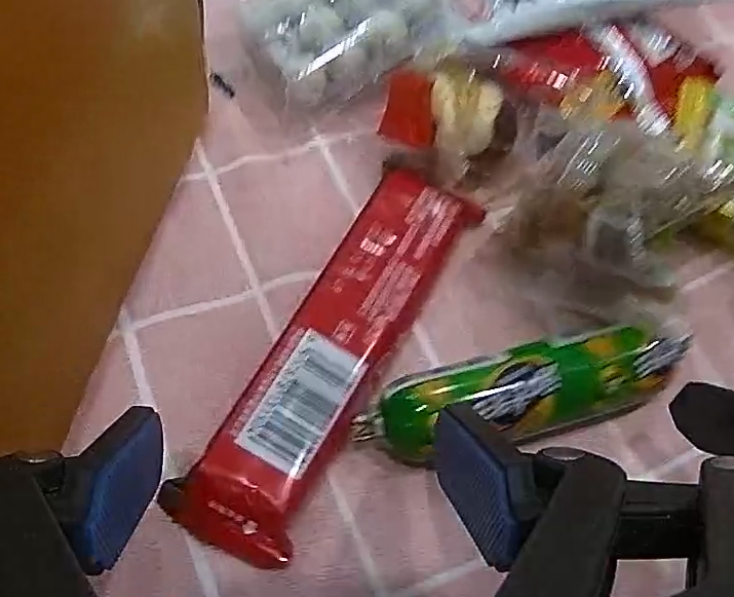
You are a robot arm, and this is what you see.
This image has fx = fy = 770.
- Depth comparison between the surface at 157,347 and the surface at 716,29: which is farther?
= surface at 716,29
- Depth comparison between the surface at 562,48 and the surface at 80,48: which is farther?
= surface at 562,48
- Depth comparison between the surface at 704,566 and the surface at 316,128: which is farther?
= surface at 316,128
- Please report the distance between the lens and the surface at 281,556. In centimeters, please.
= 17.4
